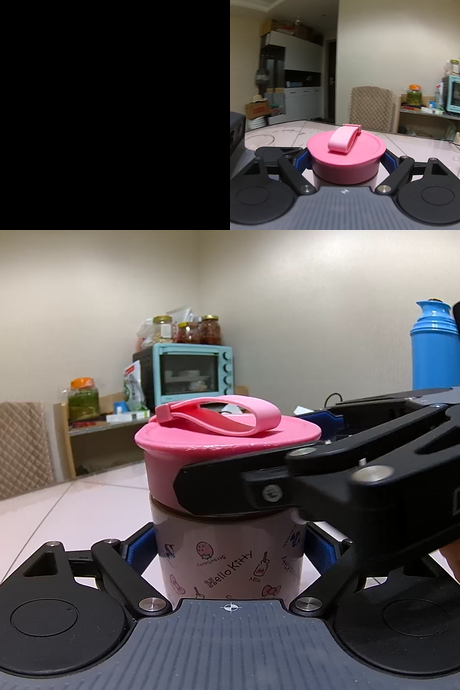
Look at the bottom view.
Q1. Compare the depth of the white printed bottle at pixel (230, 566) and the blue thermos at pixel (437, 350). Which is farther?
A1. the blue thermos

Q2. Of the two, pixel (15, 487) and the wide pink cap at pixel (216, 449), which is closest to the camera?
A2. the wide pink cap at pixel (216, 449)

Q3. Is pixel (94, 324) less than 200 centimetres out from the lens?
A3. yes

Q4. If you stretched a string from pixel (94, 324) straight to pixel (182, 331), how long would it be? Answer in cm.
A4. 43.7 centimetres

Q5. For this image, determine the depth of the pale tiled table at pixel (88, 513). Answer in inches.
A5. 13.2 inches

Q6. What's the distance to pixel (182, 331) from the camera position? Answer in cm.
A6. 112.1 centimetres

